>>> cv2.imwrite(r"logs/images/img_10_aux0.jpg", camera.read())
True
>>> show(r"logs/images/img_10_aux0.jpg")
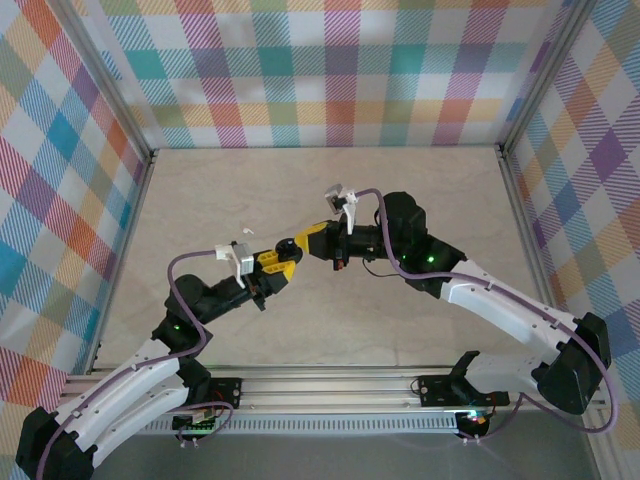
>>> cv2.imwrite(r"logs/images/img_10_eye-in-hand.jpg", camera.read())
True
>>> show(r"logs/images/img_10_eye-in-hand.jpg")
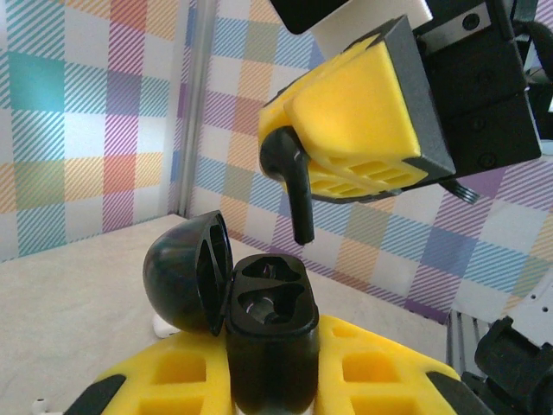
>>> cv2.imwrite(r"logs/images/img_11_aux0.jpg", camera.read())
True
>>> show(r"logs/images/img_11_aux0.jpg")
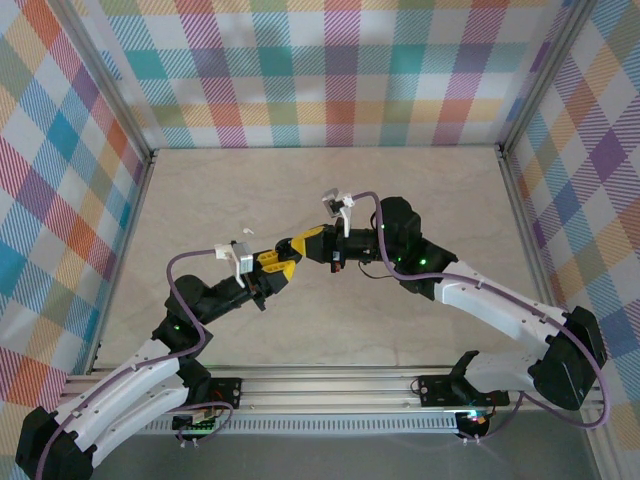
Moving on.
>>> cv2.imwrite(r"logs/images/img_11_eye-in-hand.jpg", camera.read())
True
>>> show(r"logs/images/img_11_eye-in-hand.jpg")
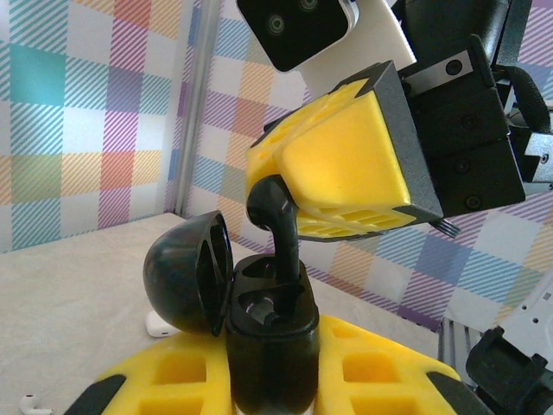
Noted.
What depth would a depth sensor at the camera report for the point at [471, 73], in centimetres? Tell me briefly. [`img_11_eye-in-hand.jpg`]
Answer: 13.1 centimeters, roughly.
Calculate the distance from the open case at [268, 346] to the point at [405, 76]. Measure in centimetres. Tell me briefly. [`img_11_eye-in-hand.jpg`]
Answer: 13.1 centimeters or so.
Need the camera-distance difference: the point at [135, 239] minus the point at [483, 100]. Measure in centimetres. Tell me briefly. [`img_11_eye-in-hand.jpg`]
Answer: 61.4 centimeters farther.
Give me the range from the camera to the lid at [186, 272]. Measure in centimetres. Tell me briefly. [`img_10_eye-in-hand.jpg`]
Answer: It's 6.6 centimeters away.
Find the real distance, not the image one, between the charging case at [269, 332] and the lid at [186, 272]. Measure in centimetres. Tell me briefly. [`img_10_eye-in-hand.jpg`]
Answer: Somewhere around 2.0 centimeters.
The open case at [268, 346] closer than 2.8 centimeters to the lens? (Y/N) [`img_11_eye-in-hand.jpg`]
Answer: N
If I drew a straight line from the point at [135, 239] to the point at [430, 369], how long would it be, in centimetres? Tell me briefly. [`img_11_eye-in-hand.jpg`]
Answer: Roughly 75.3 centimeters.
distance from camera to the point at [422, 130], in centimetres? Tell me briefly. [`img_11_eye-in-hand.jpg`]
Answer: Its depth is about 13.9 centimeters.
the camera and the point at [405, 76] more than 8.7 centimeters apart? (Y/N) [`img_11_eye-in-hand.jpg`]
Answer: Y
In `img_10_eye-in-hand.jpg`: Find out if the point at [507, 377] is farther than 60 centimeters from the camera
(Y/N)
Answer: N
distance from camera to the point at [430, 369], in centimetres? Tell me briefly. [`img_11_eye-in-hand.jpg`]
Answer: The point at [430, 369] sits about 6.2 centimeters away.
